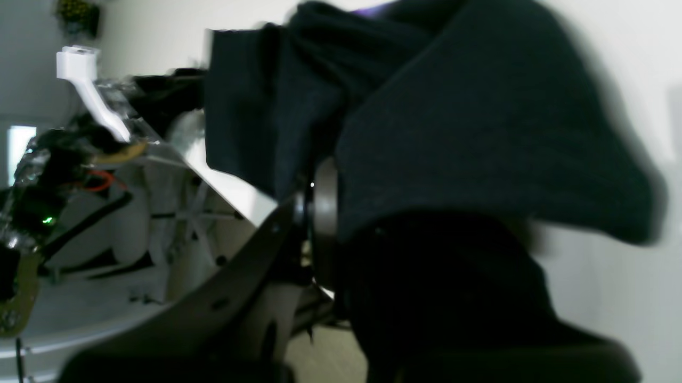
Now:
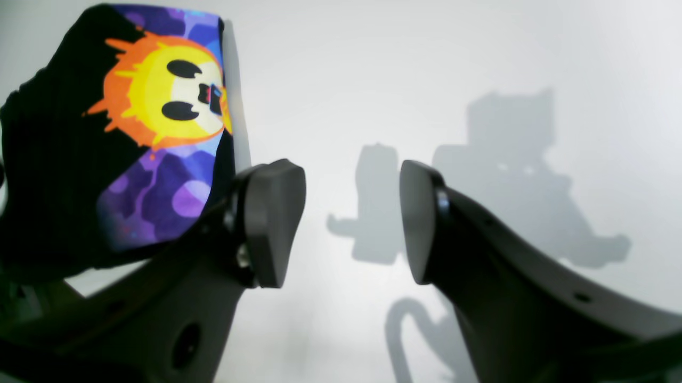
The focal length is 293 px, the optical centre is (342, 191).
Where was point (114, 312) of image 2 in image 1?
on the gripper
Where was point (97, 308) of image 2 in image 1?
on the gripper
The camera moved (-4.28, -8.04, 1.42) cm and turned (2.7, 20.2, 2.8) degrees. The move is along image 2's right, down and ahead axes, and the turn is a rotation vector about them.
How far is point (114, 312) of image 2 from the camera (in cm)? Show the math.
In image 1: it moves with the camera, so can't triangulate
Depth ≈ 5.1 cm
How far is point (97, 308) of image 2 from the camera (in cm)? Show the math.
In image 1: it moves with the camera, so can't triangulate
Depth ≈ 5.3 cm
